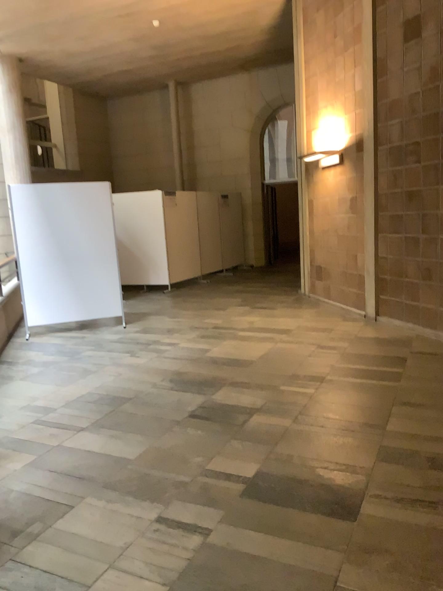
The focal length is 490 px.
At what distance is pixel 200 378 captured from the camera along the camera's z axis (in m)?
4.37

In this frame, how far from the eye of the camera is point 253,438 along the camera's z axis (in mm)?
3170

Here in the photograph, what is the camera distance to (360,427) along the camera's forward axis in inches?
128

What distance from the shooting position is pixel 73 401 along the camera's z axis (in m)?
3.96

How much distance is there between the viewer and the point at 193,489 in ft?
8.62

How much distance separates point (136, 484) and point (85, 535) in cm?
45

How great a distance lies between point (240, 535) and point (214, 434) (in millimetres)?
1052

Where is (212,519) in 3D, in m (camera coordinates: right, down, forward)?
(-0.05, 1.09, 2.36)

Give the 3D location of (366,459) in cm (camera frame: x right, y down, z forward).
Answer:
(83, 96, 283)

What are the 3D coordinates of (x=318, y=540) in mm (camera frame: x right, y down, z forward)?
(427, 1095, 2180)

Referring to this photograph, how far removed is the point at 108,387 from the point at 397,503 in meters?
2.60

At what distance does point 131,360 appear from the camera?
16.3 feet

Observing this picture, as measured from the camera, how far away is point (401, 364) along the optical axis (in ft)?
14.3

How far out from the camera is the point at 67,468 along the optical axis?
292 cm

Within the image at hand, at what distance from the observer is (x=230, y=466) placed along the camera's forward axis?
2838 millimetres

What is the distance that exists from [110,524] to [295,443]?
1.23 meters

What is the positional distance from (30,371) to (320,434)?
2946 mm
